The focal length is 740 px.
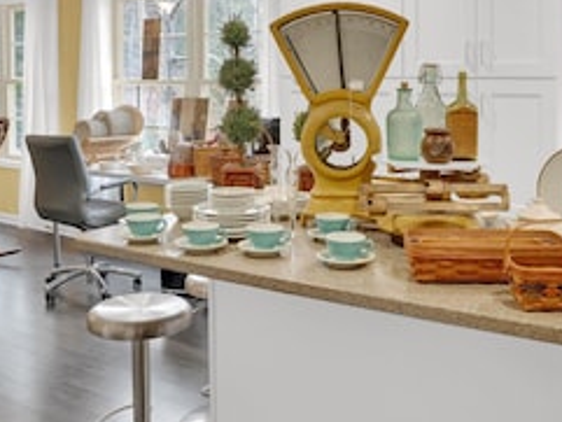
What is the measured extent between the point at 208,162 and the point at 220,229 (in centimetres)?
91

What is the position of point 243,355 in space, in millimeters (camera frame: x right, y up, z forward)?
(-107, -407, 2237)

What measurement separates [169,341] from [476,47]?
2.24m

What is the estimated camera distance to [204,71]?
572 centimetres

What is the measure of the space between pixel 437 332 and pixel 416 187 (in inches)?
14.9

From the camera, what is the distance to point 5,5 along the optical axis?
7070 mm

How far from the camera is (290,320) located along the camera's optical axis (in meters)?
2.13

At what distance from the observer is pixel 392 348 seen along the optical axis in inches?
76.8

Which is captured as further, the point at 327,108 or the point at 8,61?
the point at 8,61

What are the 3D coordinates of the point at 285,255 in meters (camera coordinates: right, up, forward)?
(0.01, -0.11, 1.99)

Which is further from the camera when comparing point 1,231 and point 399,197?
point 1,231

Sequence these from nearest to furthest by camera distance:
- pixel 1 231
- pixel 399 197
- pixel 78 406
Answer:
pixel 399 197 < pixel 78 406 < pixel 1 231

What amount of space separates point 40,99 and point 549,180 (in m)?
5.50

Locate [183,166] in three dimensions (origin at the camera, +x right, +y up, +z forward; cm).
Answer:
(-42, 20, 319)

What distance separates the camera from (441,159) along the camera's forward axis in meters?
1.97

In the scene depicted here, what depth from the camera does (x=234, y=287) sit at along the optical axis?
2.24m

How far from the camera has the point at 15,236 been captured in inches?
263

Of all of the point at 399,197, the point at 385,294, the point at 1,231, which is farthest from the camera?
the point at 1,231

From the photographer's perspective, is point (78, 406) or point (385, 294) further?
point (78, 406)

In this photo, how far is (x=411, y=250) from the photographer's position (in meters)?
1.73

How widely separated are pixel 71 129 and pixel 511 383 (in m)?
5.48

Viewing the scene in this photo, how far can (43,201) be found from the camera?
4.70 m

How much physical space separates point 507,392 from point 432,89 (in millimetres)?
817
